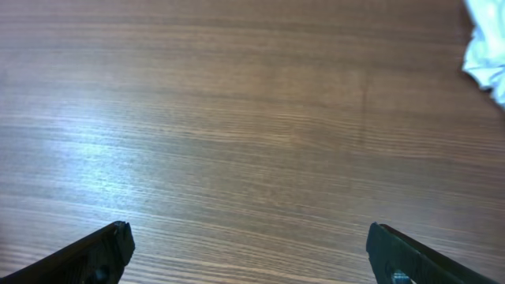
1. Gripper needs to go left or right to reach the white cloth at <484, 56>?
right
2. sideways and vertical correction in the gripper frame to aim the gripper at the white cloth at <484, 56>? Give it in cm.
right by 25.3 centimetres; up by 4.1 centimetres
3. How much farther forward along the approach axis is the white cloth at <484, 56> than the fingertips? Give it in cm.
around 21.9 centimetres
